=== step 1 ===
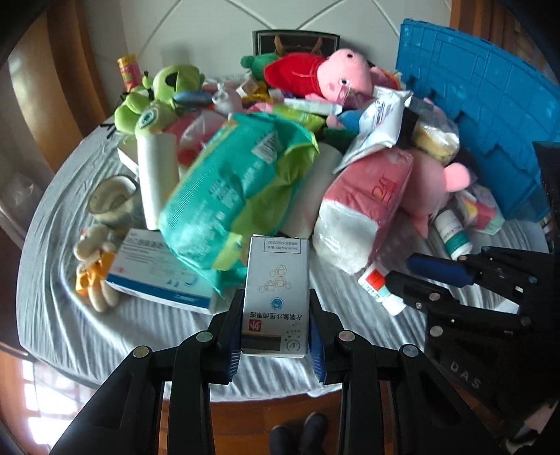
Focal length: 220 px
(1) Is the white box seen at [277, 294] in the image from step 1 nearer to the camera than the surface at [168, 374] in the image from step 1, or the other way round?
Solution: the surface at [168, 374] in the image from step 1
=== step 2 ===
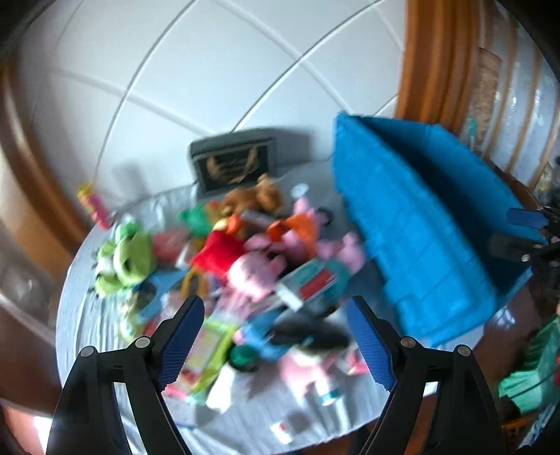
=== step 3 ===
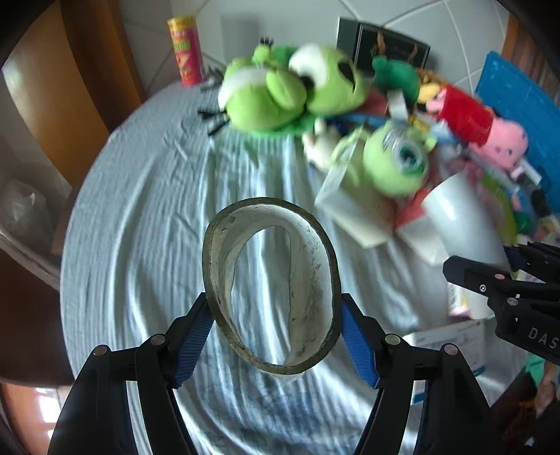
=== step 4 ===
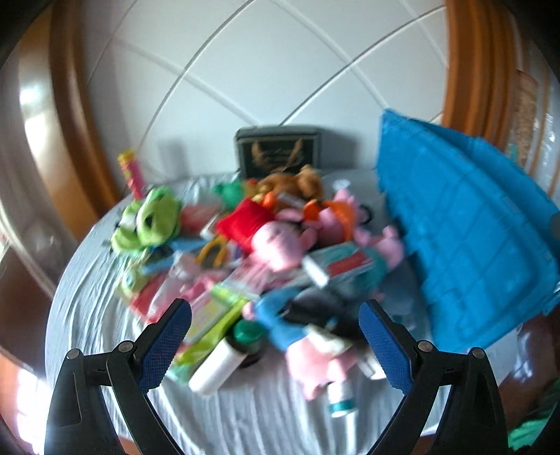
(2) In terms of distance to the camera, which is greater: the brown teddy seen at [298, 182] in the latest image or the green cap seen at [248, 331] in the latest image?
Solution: the brown teddy
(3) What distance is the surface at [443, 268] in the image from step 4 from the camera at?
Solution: 26.7 cm
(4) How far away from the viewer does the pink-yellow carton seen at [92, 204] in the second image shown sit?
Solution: 57.5 cm
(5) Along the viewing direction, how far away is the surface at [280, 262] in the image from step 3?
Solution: 20.6 cm
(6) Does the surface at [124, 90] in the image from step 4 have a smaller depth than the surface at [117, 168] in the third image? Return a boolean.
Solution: false
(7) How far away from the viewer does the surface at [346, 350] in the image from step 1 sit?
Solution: 7.0 cm
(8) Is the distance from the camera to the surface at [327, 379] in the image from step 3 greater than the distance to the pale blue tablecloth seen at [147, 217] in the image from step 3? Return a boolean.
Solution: false
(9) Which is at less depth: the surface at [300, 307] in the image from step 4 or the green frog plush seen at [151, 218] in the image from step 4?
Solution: the surface at [300, 307] in the image from step 4
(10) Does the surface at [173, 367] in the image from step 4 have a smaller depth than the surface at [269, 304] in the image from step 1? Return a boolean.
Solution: false
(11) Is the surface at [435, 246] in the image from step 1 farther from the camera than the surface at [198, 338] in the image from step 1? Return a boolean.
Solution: true
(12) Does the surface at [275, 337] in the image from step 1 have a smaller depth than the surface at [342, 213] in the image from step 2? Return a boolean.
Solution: true
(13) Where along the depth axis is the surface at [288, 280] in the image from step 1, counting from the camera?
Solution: 10.6 cm
